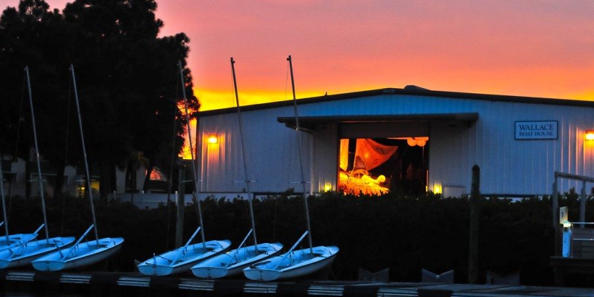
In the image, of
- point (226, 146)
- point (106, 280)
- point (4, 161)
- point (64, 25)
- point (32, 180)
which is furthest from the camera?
point (4, 161)

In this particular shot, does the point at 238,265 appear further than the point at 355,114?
No

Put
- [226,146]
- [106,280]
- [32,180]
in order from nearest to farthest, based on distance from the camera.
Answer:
[106,280]
[32,180]
[226,146]

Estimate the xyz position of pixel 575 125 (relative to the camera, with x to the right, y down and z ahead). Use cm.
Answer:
(1037, -84, 3552)

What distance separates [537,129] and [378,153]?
6.64 meters

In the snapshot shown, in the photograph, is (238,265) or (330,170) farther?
(330,170)

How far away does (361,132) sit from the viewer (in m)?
38.8

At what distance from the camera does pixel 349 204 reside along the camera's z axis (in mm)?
31336

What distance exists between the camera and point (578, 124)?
35.5 m

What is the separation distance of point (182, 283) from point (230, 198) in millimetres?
12824

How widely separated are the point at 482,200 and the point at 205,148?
15434 millimetres

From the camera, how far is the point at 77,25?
52173 millimetres

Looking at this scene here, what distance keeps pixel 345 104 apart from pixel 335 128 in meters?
1.06

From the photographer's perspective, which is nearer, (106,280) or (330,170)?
(106,280)

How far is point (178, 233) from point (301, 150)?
9.12 metres

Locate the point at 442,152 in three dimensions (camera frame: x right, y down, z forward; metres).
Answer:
(5.73, 0.17, 37.53)

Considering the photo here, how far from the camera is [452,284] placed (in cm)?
2593

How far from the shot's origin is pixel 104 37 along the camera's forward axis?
59985 mm

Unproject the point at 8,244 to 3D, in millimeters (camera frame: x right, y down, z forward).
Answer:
(-10177, 3400, 33519)

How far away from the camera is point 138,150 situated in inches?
2418

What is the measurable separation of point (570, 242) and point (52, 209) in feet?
65.8

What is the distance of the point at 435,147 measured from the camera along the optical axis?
37719mm

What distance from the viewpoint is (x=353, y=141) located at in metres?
39.0
